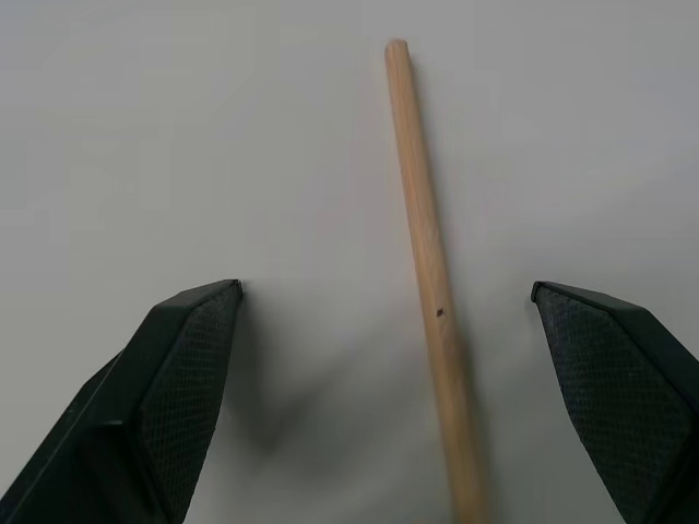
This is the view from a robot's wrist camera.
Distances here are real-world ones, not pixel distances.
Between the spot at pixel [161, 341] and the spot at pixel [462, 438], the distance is 3 in.
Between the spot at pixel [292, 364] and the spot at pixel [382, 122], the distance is 3 in.
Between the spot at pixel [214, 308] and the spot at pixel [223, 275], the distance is 1 in.
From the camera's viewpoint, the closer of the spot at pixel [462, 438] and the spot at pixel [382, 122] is the spot at pixel [462, 438].
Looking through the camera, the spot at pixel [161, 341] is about 3 in away.
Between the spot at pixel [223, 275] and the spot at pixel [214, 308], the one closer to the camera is the spot at pixel [214, 308].
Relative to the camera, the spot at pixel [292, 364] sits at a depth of 4 in.
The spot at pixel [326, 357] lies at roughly 4 in from the camera.
